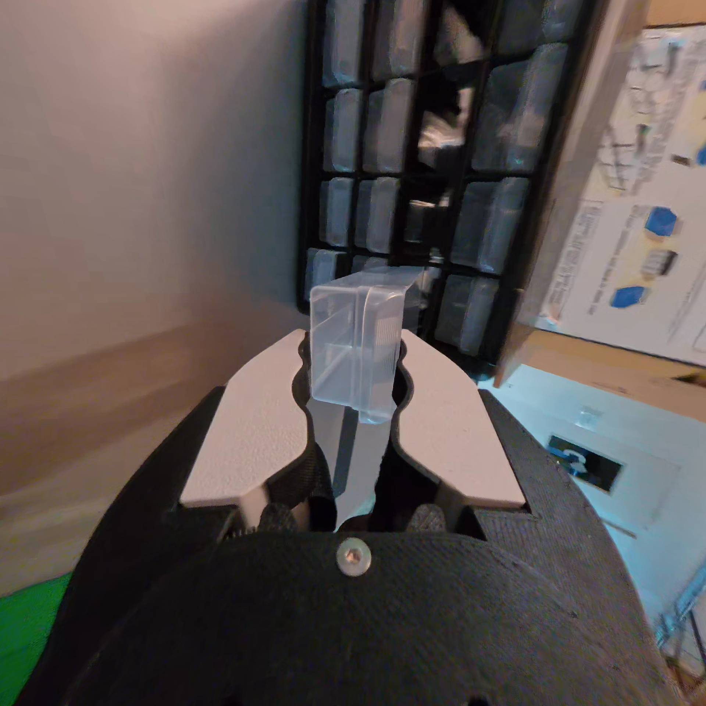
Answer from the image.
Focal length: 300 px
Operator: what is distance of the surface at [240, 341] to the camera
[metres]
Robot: 0.290m or so.
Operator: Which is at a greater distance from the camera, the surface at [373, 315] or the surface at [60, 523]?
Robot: That's the surface at [60, 523].
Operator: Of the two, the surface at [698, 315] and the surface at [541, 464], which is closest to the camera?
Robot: That would be the surface at [541, 464].
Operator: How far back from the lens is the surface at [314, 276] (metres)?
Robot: Approximately 0.270m.
